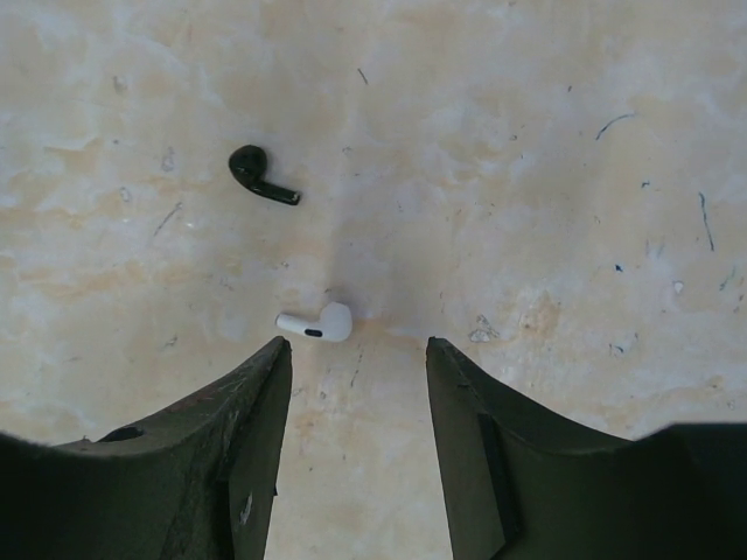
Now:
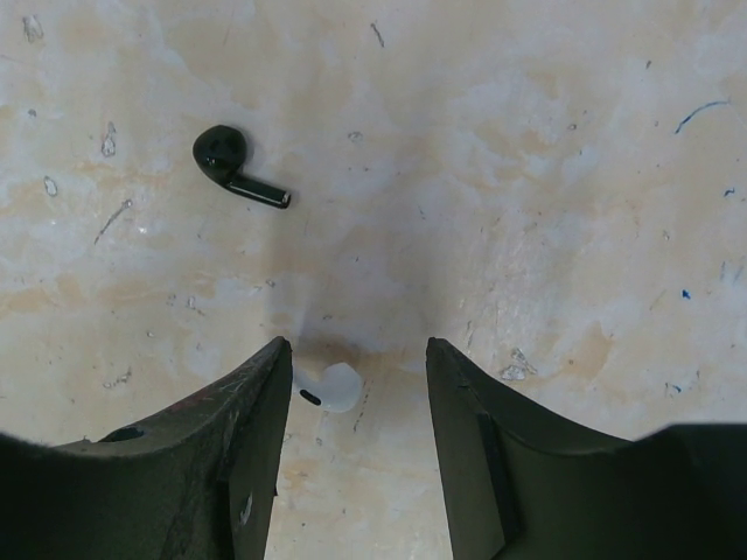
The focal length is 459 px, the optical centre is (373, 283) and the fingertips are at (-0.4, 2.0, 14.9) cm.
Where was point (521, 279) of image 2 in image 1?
[481, 257]
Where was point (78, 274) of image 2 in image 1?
[141, 260]
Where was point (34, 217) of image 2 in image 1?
[112, 217]
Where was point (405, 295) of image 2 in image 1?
[389, 272]
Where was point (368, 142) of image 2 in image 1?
[357, 155]
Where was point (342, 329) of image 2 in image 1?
[340, 300]
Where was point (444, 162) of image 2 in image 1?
[416, 168]
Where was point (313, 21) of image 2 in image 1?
[316, 68]
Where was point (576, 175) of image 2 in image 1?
[519, 174]
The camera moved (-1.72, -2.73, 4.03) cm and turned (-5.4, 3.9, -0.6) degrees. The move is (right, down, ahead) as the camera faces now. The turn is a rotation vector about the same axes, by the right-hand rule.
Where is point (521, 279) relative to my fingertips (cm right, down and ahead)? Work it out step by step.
Match in image 1: (481, 257)
Lens distortion: small
Without the rotation = (481, 257) rotated by (5.4, -3.9, 0.6) degrees = (450, 215)
Parallax in x = 450 - 521 = -71 px
Pixels from centre = 450 - 373 = 77 px
Depth = (focal length × move right - pixels from centre × move ahead) / parallax = (459 × (-1.72) - 77 × 4.03) / (-71) = (-789.48 - 310.31) / (-71) = -1099.79 / (-71) = 15.5 cm
Right of the camera = (x - centre x) × depth / focal length = (521 - 373) × 15.5 / 459 = 5.0 cm
Down from the camera = (y - centre y) × depth / focal length = (279 - 283) × 15.5 / 459 = -0.1 cm
Offset = (right, down, depth) - fingertips = (5.0, -0.1, 15.5) - (-0.4, 2.0, 14.9) = (5.4, -2.1, 0.6) cm
Is that point where the fingertips would close? no
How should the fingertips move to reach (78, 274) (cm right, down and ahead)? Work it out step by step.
Match in image 1: (141, 260)
Lens distortion: small
Without the rotation = (141, 260) rotated by (5.4, -3.9, 0.6) degrees = (98, 212)
Parallax in y = 212 - 274 = -62 px
Pixels from centre = 212 - 283 = -71 px
Depth = (focal length × move down - pixels from centre × move ahead) / parallax = (459 × (-2.73) - (-71) × 4.03) / (-62) = (-1253.07 - (-286.13)) / (-62) = -966.94 / (-62) = 15.6 cm
Right of the camera = (x - centre x) × depth / focal length = (78 - 373) × 15.6 / 459 = -10.0 cm
Down from the camera = (y - centre y) × depth / focal length = (274 - 283) × 15.6 / 459 = -0.3 cm
Offset = (right, down, depth) - fingertips = (-10.0, -0.3, 15.6) - (-0.4, 2.0, 14.9) = (-9.6, -2.3, 0.7) cm
Is that point where the fingertips would close? no
